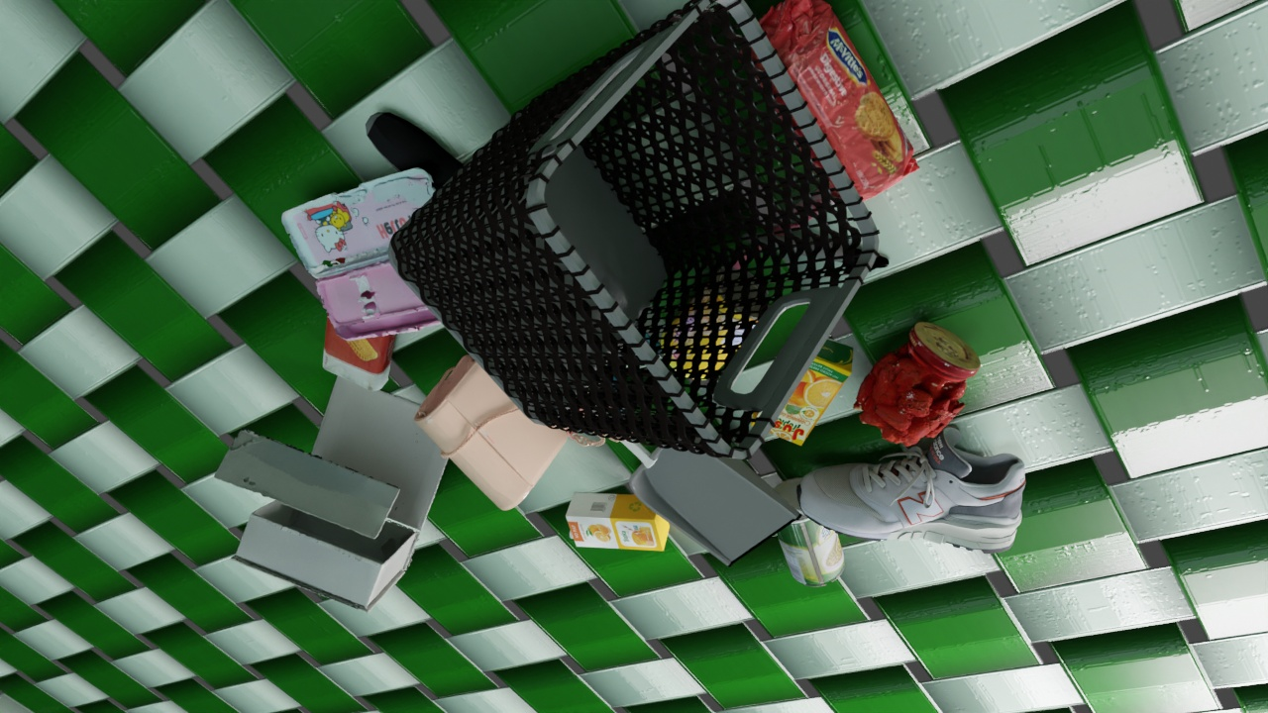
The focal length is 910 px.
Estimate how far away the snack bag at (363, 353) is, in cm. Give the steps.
Opposite edges: (323, 345), (391, 363)
Real size across the line of sight ≈ 7.8 cm
Size in pixels = √((391 - 323)² + (363 - 345)²) = 70 px
Distance = focal length × real size / size in pixels = 910 × 7.8 / 70 = 101.4 cm
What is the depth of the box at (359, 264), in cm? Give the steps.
Opposite edges: (359, 184), (359, 339)
Real size across the line of sight ≈ 15.3 cm
Size in pixels = 339 - 184 = 155 px
Distance = focal length × real size / size in pixels = 910 × 15.3 / 155 = 89.8 cm
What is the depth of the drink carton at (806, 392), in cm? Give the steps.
Opposite edges: (846, 344), (784, 440)
Real size across the line of sight ≈ 11.7 cm
Size in pixels = √((846 - 784)² + (440 - 344)²) = 114 px
Distance = focal length × real size / size in pixels = 910 × 11.7 / 114 = 93.4 cm
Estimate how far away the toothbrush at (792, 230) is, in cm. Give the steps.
Opposite edges: (738, 257), (826, 257)
Real size across the line of sight ≈ 8.1 cm
Size in pixels = 826 - 738 = 88 px
Distance = focal length × real size / size in pixels = 910 × 8.1 / 88 = 83.8 cm
